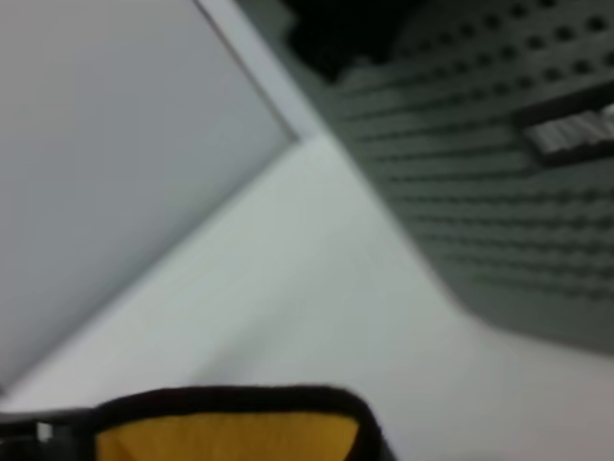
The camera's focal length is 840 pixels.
Give the pixel coordinates of a white table. column 391, row 302
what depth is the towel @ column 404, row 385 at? Not in this picture
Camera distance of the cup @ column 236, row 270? No cup visible
Which is more close to camera, the point at column 497, row 346 or the storage box @ column 546, row 206? The storage box @ column 546, row 206
